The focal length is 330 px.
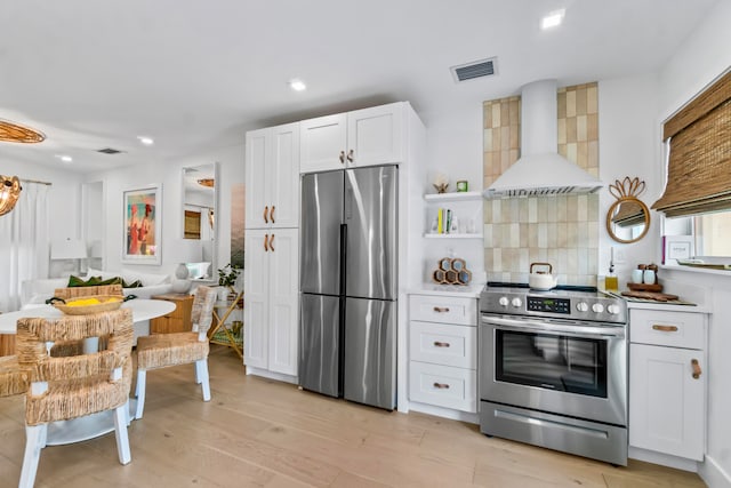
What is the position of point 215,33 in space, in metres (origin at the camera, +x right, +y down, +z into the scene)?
(-0.95, -1.33, 2.08)

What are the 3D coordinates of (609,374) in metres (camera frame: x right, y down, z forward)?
(1.49, 0.80, 2.01)

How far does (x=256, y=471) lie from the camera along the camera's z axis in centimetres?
190

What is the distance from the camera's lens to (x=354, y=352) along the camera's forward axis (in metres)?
2.73

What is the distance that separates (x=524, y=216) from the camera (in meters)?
2.84

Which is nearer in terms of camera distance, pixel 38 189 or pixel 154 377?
pixel 154 377

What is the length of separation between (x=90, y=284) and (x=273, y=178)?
3.01m

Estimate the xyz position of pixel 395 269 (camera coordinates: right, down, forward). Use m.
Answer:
(0.24, 0.20, 2.62)

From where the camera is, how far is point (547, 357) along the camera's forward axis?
7.18 ft

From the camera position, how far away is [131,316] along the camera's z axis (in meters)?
1.90

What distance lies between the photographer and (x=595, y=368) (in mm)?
2072

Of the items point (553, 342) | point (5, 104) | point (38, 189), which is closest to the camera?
point (553, 342)

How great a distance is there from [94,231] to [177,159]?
2.47 m

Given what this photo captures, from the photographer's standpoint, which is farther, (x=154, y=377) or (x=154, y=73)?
(x=154, y=377)

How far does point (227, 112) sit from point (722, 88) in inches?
144

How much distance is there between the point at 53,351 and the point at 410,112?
325 centimetres

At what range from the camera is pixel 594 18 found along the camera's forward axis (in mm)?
1900

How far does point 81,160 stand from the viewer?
5.04m

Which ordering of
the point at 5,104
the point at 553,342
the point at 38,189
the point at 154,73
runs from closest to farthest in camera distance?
the point at 553,342
the point at 154,73
the point at 5,104
the point at 38,189

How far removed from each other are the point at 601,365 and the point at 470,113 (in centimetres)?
227

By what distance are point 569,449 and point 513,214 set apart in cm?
175

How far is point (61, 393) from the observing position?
5.66 feet
